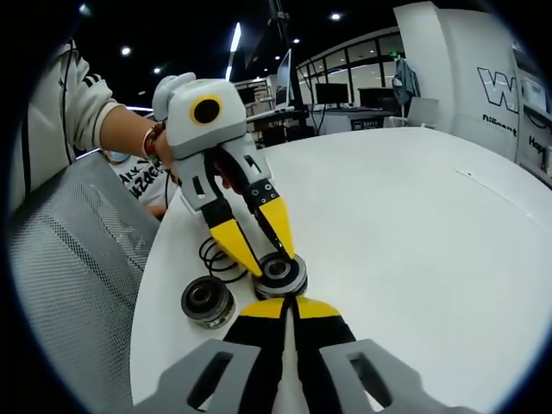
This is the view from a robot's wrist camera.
Q: Find the depth of the spot at pixel 415,201. (Unit: cm)
A: 19.7 centimeters
Q: how far apart the spot at pixel 415,201 and the spot at pixel 261,262
(Unit: cm)
A: 20.7 centimeters
Q: I'd like to know the distance between the spot at pixel 397,348 and the spot at pixel 156,128. (Unit: cm)
A: 33.4 centimeters
Q: What's the camera's distance to the spot at pixel 269,262? (Unit: cm)
A: 13.6 centimeters
